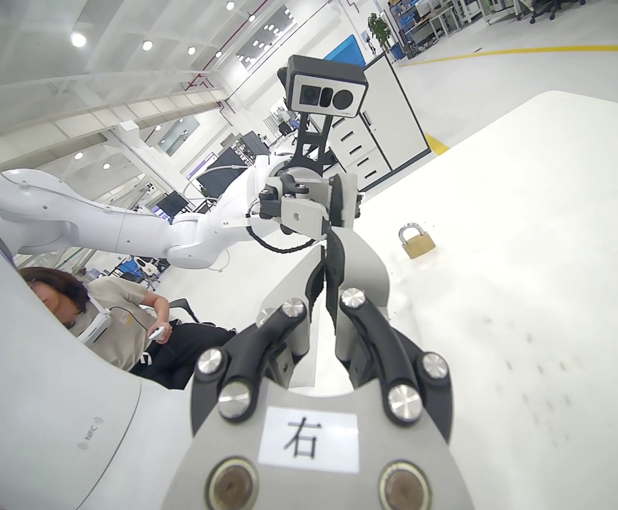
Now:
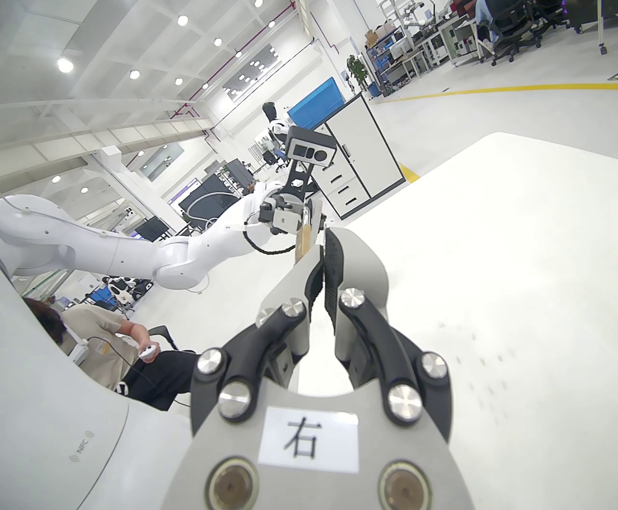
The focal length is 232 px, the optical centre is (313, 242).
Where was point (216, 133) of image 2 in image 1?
[231, 104]
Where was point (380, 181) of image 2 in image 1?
[403, 153]
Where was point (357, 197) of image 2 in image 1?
[377, 170]
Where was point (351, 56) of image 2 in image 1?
[373, 14]
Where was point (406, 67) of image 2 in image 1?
[434, 25]
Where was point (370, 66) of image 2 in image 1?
[393, 25]
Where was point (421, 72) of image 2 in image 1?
[450, 30]
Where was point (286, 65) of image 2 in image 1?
[302, 28]
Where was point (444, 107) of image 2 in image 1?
[477, 69]
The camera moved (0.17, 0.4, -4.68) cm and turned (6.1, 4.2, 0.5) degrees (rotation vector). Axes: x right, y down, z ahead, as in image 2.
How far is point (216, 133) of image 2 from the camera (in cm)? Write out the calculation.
Same point in image 1: (231, 104)
Lens distortion: small
Corrected for the turn = (231, 104) rotated by (-6.1, -4.2, -0.5) degrees = (215, 133)
Disparity in x = 215 - 216 = -1 px, too small to triangulate
Estimated depth ≈ 620.8 cm
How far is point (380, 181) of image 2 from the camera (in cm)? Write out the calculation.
Same point in image 1: (403, 153)
Lens distortion: small
Corrected for the turn = (403, 153) rotated by (-6.1, -4.2, -0.5) degrees = (381, 181)
Disparity in x = 381 - 380 = 1 px, too small to triangulate
Estimated depth ≈ 217.7 cm
